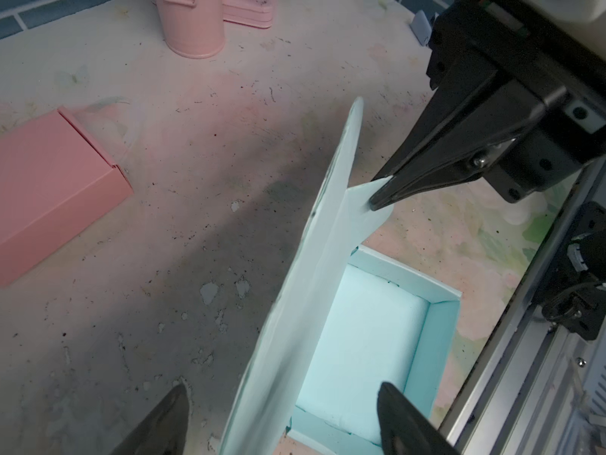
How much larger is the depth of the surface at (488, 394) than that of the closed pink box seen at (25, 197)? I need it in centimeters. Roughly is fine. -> 6
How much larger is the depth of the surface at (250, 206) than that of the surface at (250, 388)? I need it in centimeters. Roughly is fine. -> 23
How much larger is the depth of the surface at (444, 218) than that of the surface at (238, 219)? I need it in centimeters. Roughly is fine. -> 6
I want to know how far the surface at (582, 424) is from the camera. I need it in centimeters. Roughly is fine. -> 28
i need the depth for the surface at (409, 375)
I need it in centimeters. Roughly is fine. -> 26
